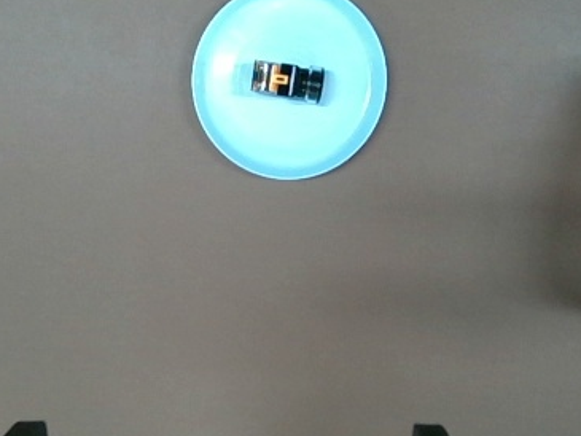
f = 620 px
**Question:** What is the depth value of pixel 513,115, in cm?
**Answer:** 61.3

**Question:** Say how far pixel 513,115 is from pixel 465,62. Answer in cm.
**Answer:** 7.0

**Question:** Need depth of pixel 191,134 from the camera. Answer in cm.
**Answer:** 61.6

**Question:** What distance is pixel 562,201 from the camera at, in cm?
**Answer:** 62.7

